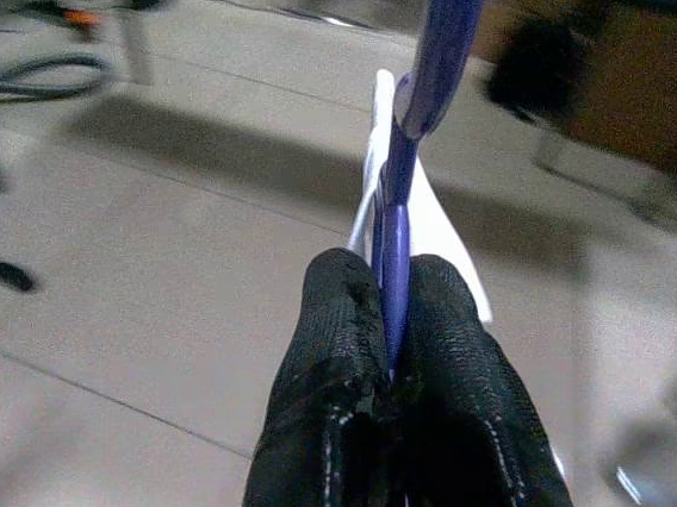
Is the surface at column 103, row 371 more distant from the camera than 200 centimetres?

No.

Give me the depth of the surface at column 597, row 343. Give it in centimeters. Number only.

97.0

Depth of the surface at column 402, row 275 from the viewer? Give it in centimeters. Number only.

7.7

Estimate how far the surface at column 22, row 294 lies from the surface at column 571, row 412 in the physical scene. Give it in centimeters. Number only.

106.4

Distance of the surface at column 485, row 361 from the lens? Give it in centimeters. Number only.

6.2

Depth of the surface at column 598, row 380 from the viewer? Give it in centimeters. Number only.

92.0

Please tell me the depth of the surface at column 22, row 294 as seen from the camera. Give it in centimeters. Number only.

96.1

